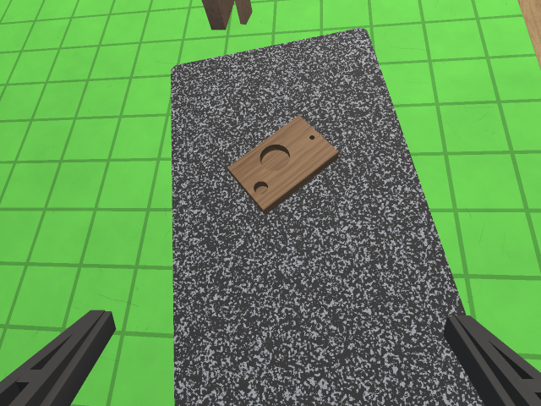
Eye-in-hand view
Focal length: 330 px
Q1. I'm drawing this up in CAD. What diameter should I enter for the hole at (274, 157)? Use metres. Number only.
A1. 0.029

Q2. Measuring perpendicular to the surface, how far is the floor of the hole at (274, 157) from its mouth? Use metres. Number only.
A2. 0.010

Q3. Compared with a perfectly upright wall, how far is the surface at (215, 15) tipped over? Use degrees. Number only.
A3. 0

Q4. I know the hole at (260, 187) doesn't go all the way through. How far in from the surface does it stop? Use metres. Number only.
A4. 0.010

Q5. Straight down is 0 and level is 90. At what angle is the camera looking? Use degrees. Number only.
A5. 24

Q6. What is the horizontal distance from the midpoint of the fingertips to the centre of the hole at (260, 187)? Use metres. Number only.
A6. 0.127

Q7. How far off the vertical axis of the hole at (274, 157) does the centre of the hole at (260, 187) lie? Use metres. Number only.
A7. 0.033

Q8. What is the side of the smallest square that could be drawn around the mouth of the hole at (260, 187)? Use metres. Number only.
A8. 0.013

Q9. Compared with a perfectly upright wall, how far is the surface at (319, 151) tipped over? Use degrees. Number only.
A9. 90

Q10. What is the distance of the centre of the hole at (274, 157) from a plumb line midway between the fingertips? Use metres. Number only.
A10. 0.155

